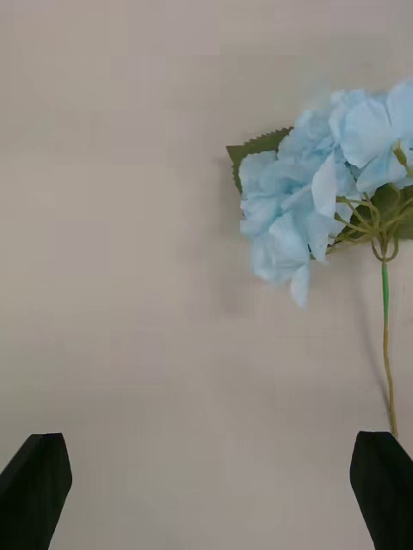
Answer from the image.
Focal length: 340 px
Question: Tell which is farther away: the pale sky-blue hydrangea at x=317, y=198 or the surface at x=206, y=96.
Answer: surface at x=206, y=96

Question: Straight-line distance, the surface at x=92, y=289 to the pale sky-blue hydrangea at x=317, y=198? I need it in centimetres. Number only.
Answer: 18.9

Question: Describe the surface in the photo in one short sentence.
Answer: It is a plain, smooth, light beige-grey surface.

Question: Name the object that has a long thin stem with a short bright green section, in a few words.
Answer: an artificial hydrangea flower

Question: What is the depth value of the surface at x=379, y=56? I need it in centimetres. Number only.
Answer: 22.7

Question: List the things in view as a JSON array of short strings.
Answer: ["light blue artificial flower", "two black gripper fingers", "pale flat surface"]

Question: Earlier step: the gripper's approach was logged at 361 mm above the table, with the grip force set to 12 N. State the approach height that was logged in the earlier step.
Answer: 361 mm

